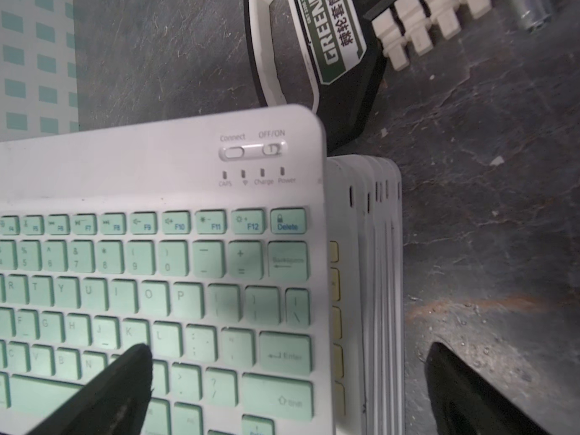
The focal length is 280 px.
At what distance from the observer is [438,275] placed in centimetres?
14.2

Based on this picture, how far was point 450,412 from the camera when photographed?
0.09 m

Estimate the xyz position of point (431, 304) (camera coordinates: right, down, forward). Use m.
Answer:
(0.072, 0.041, 0.146)

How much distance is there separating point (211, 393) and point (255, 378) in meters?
0.02

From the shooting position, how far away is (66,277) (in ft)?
0.45

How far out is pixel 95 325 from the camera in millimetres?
132

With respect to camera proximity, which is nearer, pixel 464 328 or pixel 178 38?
pixel 464 328

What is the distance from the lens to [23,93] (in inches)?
22.00

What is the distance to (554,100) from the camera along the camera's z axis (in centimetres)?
11.0

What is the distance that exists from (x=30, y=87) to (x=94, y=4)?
243 mm

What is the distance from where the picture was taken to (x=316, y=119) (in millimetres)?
91

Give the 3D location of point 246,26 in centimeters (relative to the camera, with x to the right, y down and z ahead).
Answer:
(-3.2, -13.0, 20.1)

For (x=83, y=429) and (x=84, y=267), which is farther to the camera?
(x=84, y=267)

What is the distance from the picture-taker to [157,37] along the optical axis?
1.054ft

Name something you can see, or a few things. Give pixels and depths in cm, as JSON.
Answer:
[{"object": "mint keypad", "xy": [110, 288], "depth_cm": 12.8}]

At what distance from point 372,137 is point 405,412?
14.3cm

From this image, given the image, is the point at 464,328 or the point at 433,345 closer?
the point at 433,345

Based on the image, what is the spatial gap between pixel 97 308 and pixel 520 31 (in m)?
0.22
